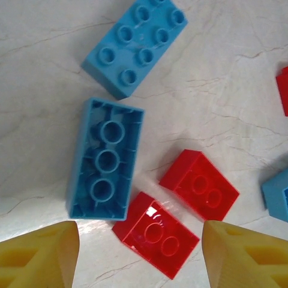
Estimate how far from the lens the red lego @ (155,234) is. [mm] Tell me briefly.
Its depth is about 144 millimeters.
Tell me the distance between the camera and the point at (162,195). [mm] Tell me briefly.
Around 169 millimeters.
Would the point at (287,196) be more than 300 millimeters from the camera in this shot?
No.
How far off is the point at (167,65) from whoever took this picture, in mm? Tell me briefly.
About 164 millimeters.
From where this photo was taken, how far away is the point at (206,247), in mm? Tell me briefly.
That's 88 millimeters.
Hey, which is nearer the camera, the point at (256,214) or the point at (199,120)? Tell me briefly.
The point at (199,120), by the look of it.
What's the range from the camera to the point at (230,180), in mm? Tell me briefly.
Maybe 196 millimeters.
